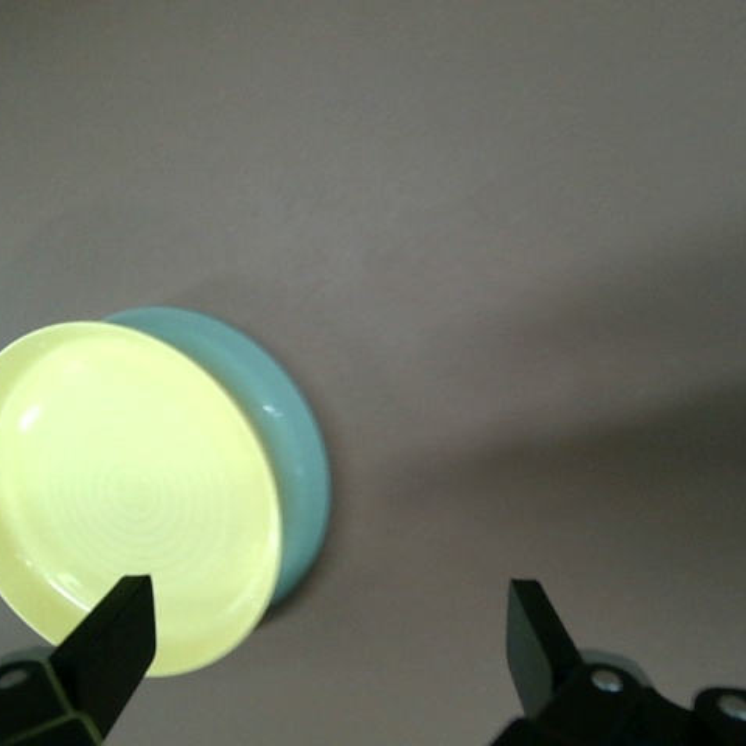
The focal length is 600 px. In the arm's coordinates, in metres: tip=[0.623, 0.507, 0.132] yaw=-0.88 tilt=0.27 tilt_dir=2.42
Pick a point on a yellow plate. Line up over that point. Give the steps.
Yellow plate: at (106, 459)
Spot straight below the gripper: (426, 455)
Gap right in the picture ≈ -0.156 m
Gap up in the picture ≈ -0.003 m
Picture right, in the arm's axes = (cos(yaw), sin(yaw)) = (cos(-0.88), sin(-0.88)) = (0.637, -0.771)
Picture up, in the arm's axes = (-sin(yaw), cos(yaw)) = (0.771, 0.637)
Move = gap right * picture right + gap up * picture up = -0.156 * (0.637, -0.771) + (-0.003) * (0.771, 0.637) = (-0.102, 0.118) m
Goal = tip + move = (0.623, 0.507) + (-0.102, 0.118) = (0.521, 0.625) m
Distance to move = sqrt((-0.102)^2 + 0.118^2) = 0.156 m
Lined up already (within 0.02 m)? 0.156 >= 0.02, so no
